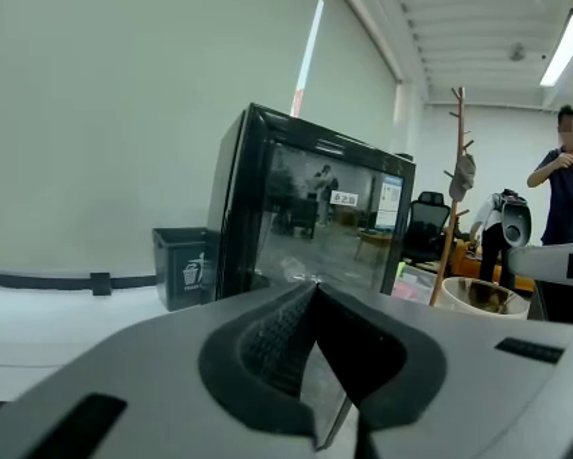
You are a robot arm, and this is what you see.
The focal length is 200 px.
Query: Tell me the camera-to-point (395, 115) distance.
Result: 2138 mm
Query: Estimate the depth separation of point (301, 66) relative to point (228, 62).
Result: 261 mm
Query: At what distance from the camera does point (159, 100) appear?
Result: 608 mm
